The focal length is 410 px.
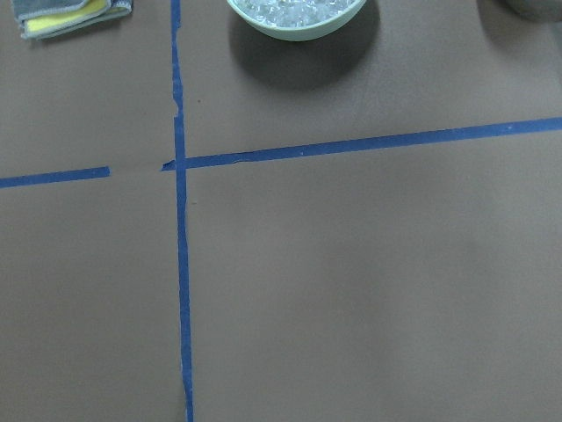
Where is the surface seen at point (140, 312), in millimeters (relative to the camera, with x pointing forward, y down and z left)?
(371, 94, 130)

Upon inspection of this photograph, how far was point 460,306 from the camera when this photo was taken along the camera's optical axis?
1.063ft

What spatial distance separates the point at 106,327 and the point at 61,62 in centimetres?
26.6

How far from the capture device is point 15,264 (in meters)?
0.399

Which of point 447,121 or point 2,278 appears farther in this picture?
point 2,278

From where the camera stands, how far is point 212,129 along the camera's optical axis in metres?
0.374

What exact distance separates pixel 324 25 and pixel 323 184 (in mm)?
126

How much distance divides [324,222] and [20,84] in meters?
0.342

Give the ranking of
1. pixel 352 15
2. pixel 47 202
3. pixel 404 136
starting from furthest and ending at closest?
pixel 47 202
pixel 404 136
pixel 352 15

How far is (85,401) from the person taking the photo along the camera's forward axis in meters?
0.373

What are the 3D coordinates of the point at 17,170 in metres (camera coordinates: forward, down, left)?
(0.407, -0.039, 0.267)

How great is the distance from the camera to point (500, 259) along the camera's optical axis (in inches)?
12.67

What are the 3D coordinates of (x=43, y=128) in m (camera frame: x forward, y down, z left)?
(0.406, -0.081, 0.239)

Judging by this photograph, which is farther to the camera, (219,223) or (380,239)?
(219,223)

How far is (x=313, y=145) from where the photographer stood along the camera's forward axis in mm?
356

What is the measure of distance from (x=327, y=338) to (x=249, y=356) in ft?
0.228

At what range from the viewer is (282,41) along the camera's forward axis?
0.370m

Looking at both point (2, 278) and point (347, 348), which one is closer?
point (347, 348)

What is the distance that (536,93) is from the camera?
1.074 feet

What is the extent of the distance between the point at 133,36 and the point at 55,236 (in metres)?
0.210

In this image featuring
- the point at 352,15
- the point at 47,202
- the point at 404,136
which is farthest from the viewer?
the point at 47,202

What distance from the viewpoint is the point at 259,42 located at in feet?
1.226

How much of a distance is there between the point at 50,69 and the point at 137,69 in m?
0.097
